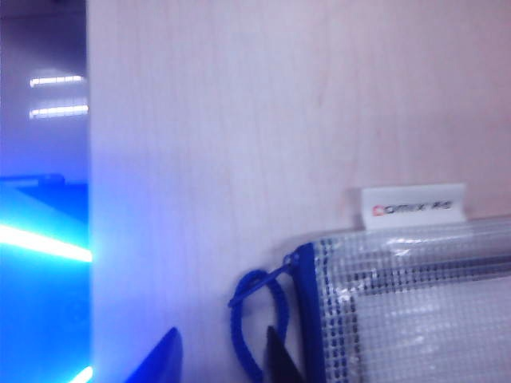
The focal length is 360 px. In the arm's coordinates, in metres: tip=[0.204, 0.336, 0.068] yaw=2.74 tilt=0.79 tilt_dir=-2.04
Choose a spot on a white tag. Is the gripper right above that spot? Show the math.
White tag: at (396, 207)
Where the gripper would land: (230, 316)
Offset right in the picture ≈ 0.064 m
Offset up in the picture ≈ 0.043 m
Picture right, in the arm's axes = (cos(yaw), sin(yaw)) = (cos(2.74), sin(2.74)) = (-0.920, 0.391)
Picture up, in the arm's axes = (-sin(yaw), cos(yaw)) = (-0.391, -0.920)
Move = offset right · picture right + offset up · picture up = 0.064 · (-0.920, 0.391) + 0.043 · (-0.391, -0.920) = (-0.076, -0.015) m
Target = tip + move = (0.204, 0.336) + (-0.076, -0.015) = (0.128, 0.321) m
Distance to move = √((-0.076)² + (-0.015)²) = 0.077 m
Lined up (within 0.02 m)? 0.077 ≥ 0.02, so no
